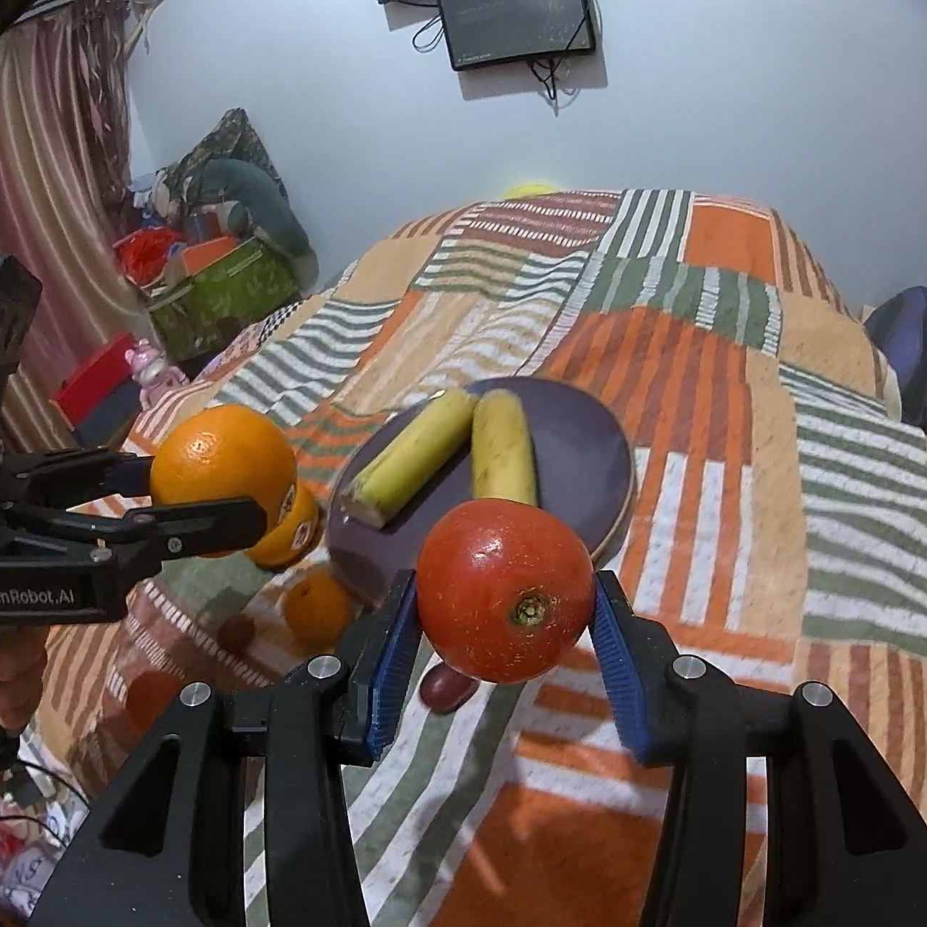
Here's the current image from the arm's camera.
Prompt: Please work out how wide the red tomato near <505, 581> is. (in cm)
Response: Maybe 4.3 centimeters.

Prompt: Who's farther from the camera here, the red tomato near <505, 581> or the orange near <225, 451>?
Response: The orange is more distant.

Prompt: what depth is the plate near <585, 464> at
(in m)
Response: Depth: 0.257 meters.

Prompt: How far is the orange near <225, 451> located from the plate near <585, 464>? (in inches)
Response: 7.5 inches or so.

